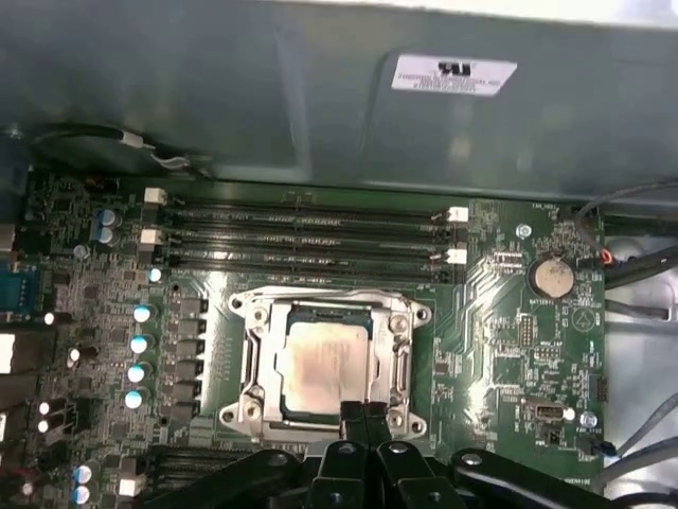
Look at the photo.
Which of the green motherboard at pixel x=530, y=351 and point x=405, y=470 is the camera farther from? -> The green motherboard at pixel x=530, y=351, by depth.
whats closer to the camera point x=445, y=140 or point x=89, y=176 -> The nearer one is point x=445, y=140.
Find the depth of point x=24, y=178. Give it in centimetres. -> Around 18.2 cm.
What's the depth to the cover at pixel x=326, y=364 (centimetres)? -> About 20.4 cm from the camera.
If I drew a straight line from the cover at pixel x=326, y=364 to the green motherboard at pixel x=530, y=351, how long would it be (centimetres)? -> About 10.5 cm, straight-line.
Which is farther out, point x=484, y=384 or point x=404, y=455? -> Point x=484, y=384 is the more distant one.
Along the viewing direction, how far away is point x=123, y=257 (centimetres)? -> 21.4 cm, roughly.
